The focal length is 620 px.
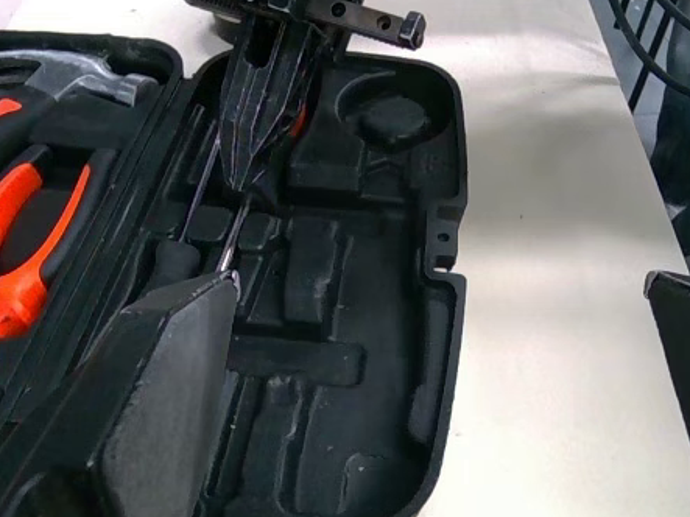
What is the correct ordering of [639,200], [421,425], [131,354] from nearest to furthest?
[131,354] → [421,425] → [639,200]

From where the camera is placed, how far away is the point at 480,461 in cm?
21.4

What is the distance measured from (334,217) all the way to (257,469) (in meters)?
0.114

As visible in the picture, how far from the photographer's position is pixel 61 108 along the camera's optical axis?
30.2cm

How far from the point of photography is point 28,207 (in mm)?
271

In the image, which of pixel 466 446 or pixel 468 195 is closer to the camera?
pixel 466 446

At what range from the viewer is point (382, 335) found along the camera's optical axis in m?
0.234

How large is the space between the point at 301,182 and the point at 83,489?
0.220m

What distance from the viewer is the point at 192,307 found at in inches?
3.27

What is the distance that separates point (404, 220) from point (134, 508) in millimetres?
212

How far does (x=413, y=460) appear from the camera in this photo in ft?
0.678

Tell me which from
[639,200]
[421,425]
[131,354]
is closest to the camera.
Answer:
[131,354]

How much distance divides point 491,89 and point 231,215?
0.553ft

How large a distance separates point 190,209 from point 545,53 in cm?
23.1

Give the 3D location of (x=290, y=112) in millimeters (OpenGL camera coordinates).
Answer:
(-23, 62, -264)

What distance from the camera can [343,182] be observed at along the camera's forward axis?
272 millimetres

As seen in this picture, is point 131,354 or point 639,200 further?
point 639,200

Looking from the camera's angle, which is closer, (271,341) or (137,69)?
(271,341)

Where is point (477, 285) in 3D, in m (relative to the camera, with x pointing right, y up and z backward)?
(0.056, -0.011, -0.258)

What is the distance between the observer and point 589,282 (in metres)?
0.257

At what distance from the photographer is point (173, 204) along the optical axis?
26.0 cm

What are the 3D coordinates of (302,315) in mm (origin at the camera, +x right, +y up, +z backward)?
(-16, -21, -235)
